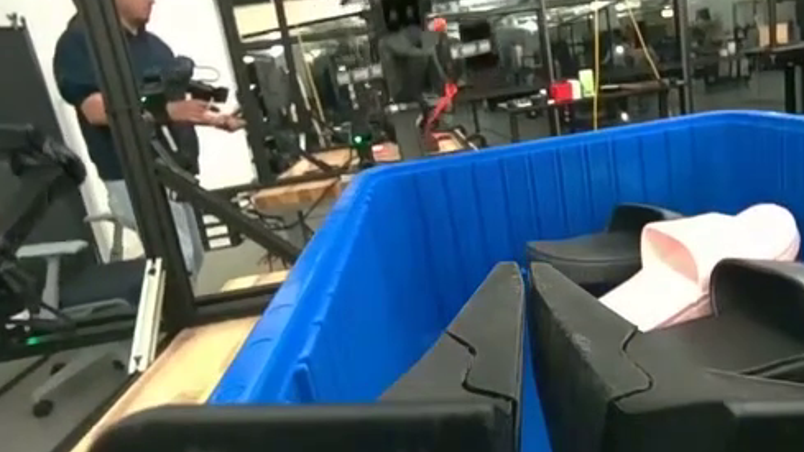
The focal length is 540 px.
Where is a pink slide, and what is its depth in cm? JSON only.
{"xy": [702, 262], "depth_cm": 44.4}
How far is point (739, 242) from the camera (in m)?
0.466
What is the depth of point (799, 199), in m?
0.495
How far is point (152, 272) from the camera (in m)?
0.748
